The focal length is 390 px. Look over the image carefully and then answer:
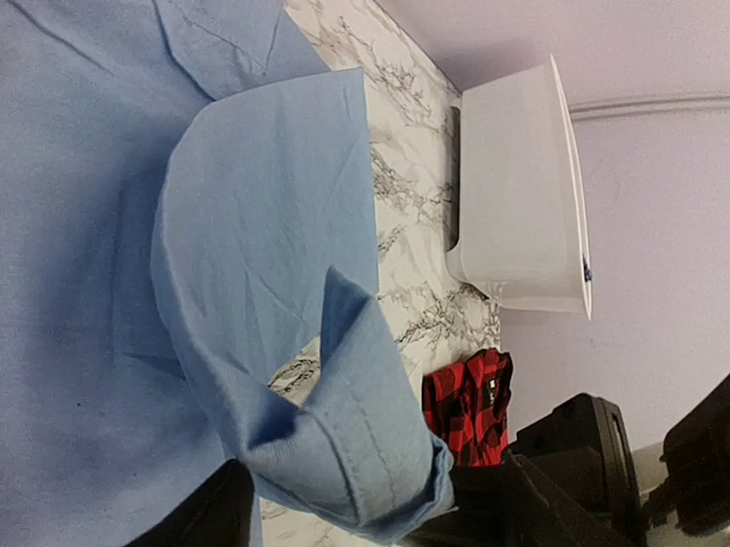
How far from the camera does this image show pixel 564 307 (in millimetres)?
503

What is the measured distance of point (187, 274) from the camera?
0.585 feet

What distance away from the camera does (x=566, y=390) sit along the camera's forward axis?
65.2 centimetres

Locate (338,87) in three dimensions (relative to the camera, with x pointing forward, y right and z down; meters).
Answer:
(0.294, -0.029, -0.163)

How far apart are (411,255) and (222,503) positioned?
0.346 meters

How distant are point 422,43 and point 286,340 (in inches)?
18.52

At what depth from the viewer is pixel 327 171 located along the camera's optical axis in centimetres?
28.1

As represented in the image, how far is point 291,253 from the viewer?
0.248m

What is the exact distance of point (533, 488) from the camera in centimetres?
7.0

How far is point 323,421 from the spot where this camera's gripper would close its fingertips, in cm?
2.6

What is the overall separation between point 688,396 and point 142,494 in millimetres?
787

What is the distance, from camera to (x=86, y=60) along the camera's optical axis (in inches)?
5.22

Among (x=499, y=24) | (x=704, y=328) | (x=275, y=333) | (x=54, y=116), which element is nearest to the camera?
(x=54, y=116)

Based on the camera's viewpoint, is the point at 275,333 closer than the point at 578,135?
Yes

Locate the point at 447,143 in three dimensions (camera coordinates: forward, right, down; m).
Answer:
(0.509, 0.105, -0.193)

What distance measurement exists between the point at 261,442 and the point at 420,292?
1.114 ft

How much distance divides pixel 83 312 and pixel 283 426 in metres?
0.121

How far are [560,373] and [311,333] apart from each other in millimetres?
583

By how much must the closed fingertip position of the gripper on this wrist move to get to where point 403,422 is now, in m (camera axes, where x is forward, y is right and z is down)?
(0.002, 0.007, -0.017)

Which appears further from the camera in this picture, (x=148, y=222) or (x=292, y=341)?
(x=292, y=341)

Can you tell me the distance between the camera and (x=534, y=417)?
0.681m

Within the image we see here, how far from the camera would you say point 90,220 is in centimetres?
14.4

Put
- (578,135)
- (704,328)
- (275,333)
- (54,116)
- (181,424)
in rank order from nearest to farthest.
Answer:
1. (54,116)
2. (181,424)
3. (275,333)
4. (704,328)
5. (578,135)

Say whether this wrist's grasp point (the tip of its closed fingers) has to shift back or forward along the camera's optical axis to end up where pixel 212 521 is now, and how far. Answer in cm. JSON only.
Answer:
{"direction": "back", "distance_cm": 3.1}

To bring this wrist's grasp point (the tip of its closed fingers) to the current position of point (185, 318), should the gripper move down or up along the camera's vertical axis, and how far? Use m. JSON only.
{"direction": "up", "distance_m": 0.040}

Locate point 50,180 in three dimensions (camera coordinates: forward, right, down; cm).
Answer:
(12.6, -14.3, -4.5)

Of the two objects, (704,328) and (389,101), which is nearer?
(389,101)
